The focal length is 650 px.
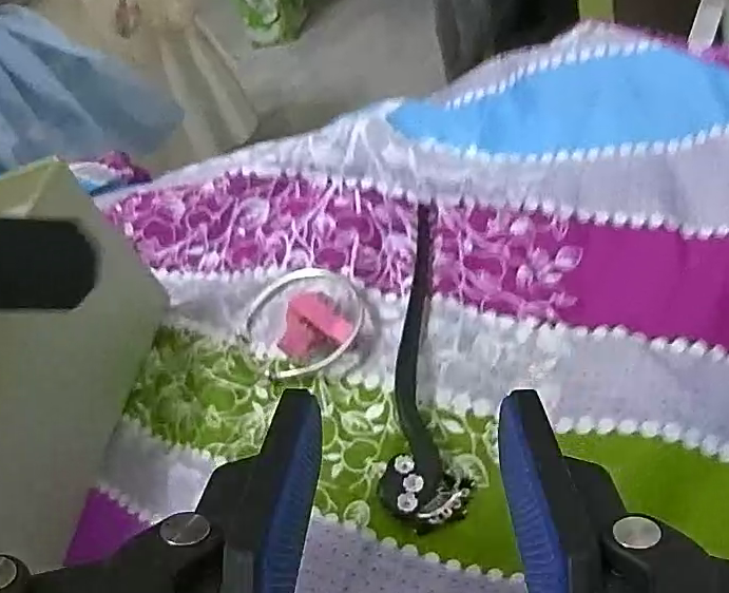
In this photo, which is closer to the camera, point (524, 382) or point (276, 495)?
point (276, 495)

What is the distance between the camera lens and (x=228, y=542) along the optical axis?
8.1cm

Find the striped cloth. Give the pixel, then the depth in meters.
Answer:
[724,298], 0.252 meters

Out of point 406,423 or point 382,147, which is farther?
point 382,147

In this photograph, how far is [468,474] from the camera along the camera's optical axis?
245mm

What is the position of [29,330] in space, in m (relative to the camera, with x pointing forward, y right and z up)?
(0.254, -0.145, -0.017)

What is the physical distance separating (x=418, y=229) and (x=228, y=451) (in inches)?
5.83

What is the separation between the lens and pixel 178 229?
37.4 cm

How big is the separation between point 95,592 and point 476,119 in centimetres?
34.8

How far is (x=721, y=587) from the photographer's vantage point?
0.228ft

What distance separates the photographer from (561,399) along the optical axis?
253mm

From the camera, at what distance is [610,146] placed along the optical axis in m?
0.32

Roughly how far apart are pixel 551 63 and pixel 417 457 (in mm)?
246

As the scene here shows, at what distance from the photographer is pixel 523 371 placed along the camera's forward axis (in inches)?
10.51

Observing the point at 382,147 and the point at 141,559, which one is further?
the point at 382,147

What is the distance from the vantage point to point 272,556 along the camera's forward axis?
3.27 inches

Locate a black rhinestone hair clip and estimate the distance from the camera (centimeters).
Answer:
(408,380), 26.4 centimeters

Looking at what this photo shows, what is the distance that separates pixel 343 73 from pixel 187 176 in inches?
39.38

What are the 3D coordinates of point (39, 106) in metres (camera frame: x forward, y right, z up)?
(0.597, -0.343, 0.191)
